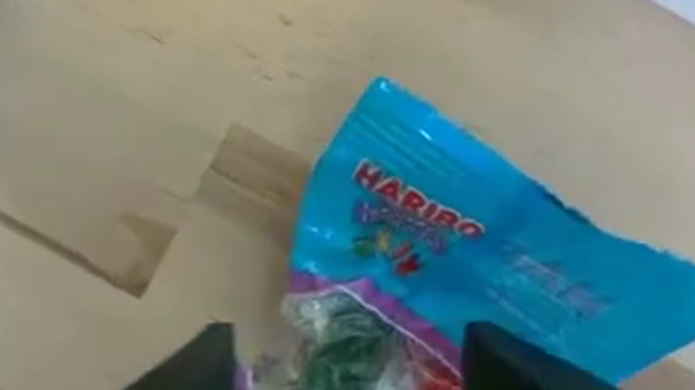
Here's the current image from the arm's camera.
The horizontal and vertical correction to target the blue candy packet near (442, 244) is 13 mm right and 17 mm up.
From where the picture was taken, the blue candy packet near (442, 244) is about 111 mm away.
